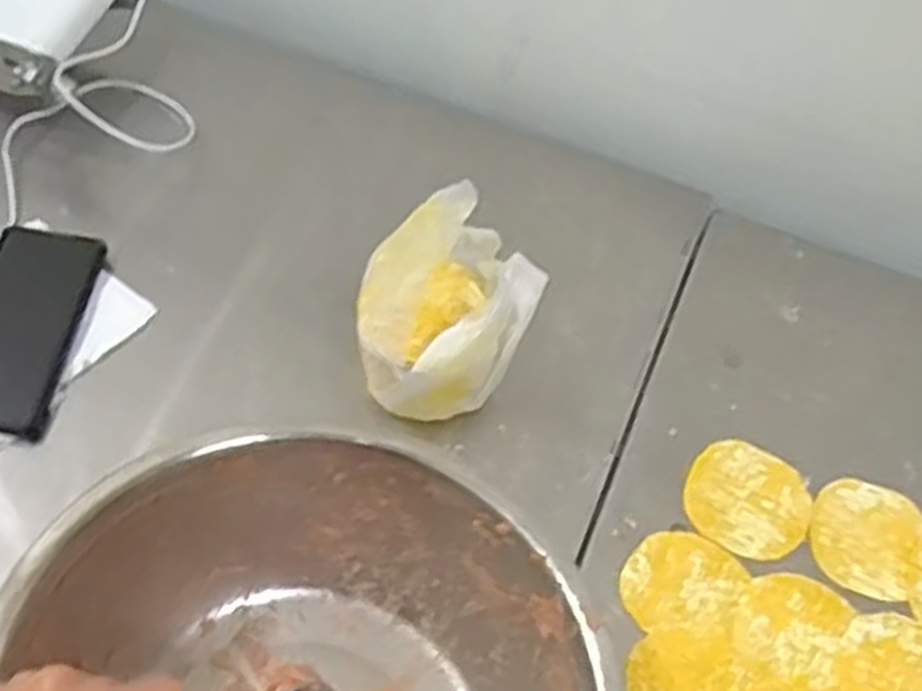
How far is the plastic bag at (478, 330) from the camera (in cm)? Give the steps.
Edges: (522, 254), (375, 401)
True span: about 13.2 cm
Apparent span = sqrt((522 - 375)^2 + (401 - 254)^2) = 208 px
Focal length: about 990 px
Distance = focal length * true span / apparent span = 990 * 13.2 / 208 = 62.8 cm
